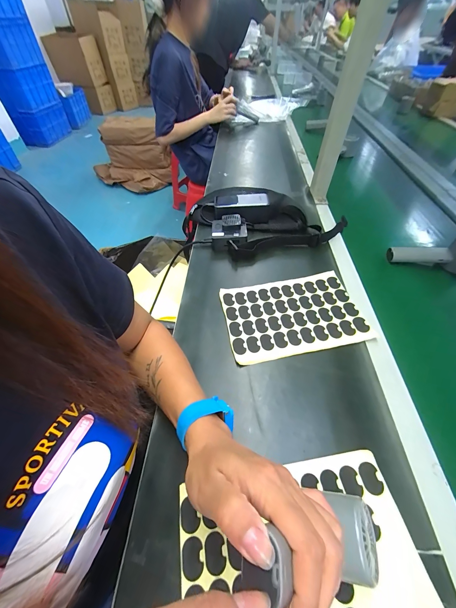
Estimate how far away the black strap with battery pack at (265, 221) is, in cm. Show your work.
Edges: (186, 241), (346, 219)
True size ≈ 38.7 cm
Apparent size = √((346 − 186)² + (241 − 219)²) = 162 px
Focal length ≈ 240 px
Distance = focal length × true size / apparent size = 240 × 38.7 / 162 = 57.3 cm
